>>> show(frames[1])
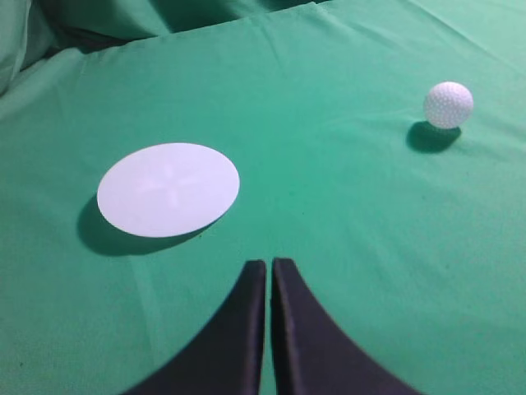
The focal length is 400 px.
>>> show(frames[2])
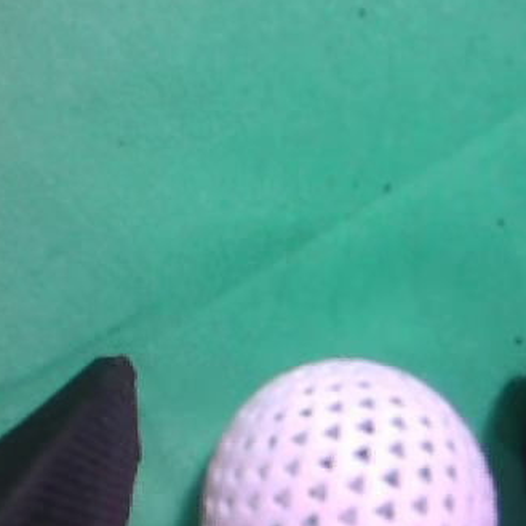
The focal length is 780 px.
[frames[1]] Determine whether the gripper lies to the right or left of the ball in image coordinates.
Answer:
left
